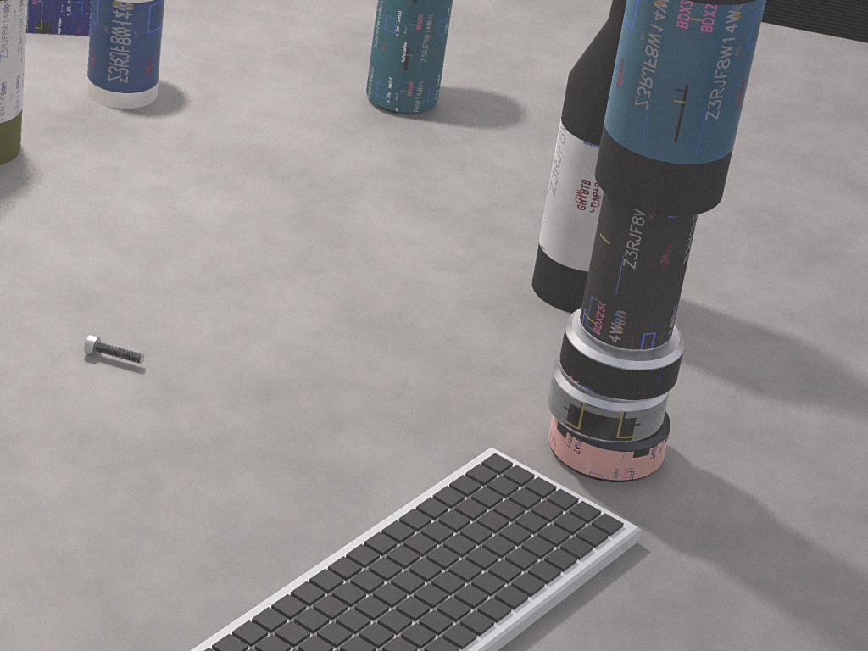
### At what distance from the camera does the bolt at (x=105, y=348) appear?
1.82 meters.

### Which object has the greater depth, the can at (x=635, y=276) or the spot at pixel (x=357, y=59)?
The spot at pixel (x=357, y=59).

### How far back from the lens is the spot at pixel (x=226, y=267)?
1.96 meters.

### Length of the straight line joining the can at (x=635, y=276) and the spot at pixel (x=774, y=647)?
0.27 meters.

### depth of the spot at pixel (x=151, y=14)
2.12 meters.

### Along the viewing direction, how far away is the spot at pixel (x=774, y=647)?
1.65 meters.

### Estimate, in the real 3D scene, the distance from the bolt at (x=105, y=348) to the spot at pixel (x=226, y=267).
0.17 meters.

### in the picture how much farther away the spot at pixel (x=416, y=2) is than the spot at pixel (x=679, y=4)
0.58 meters.

